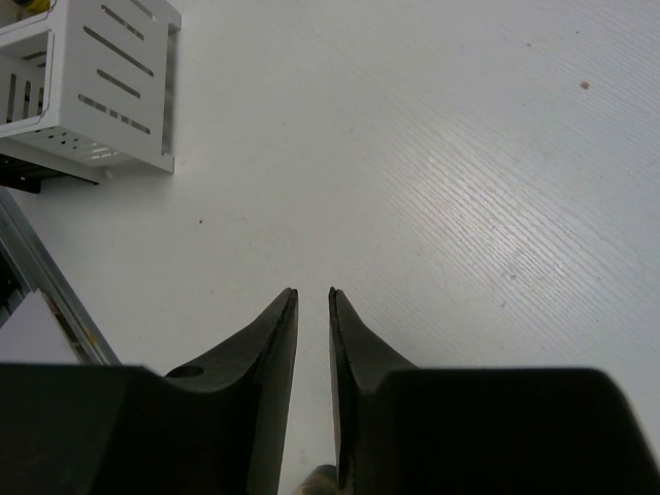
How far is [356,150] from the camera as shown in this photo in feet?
1.205

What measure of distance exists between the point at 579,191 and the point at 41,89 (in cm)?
49.7

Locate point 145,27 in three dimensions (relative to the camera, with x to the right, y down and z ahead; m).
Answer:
(-0.189, -0.232, 0.409)

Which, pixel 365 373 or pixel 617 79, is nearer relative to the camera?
pixel 365 373

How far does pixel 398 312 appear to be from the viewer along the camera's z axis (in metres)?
0.337

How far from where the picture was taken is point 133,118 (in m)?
0.396

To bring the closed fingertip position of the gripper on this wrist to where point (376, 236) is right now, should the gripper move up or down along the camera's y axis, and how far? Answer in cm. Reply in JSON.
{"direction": "up", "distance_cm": 3.1}

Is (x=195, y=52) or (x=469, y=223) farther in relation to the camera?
(x=195, y=52)

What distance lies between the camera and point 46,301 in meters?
0.478

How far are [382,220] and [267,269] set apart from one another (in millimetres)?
118

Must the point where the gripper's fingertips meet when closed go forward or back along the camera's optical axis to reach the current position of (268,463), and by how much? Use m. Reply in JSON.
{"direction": "back", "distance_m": 0.067}

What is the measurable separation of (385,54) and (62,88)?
276mm

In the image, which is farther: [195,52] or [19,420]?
[195,52]

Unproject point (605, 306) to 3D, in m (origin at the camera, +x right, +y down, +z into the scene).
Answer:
(0.198, 0.038, 0.287)

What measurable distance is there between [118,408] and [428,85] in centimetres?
37.2

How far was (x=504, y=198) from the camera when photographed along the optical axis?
1.047 feet

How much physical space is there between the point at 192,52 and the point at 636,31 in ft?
1.365

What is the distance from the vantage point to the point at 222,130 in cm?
42.1

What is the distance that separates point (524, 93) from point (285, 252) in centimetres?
24.3

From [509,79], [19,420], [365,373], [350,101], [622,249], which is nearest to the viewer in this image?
[19,420]

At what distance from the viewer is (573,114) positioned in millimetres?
309

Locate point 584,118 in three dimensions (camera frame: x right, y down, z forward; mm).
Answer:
(194, -104, 306)

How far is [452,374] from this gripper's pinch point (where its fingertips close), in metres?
0.117

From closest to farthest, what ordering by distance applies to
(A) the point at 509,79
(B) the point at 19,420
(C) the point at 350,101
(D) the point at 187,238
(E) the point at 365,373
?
1. (B) the point at 19,420
2. (E) the point at 365,373
3. (A) the point at 509,79
4. (C) the point at 350,101
5. (D) the point at 187,238

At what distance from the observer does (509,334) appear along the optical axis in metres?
0.306

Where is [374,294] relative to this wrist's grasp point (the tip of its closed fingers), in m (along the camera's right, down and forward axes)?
(0.044, 0.018, 0.196)

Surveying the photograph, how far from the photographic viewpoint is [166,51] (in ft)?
1.435
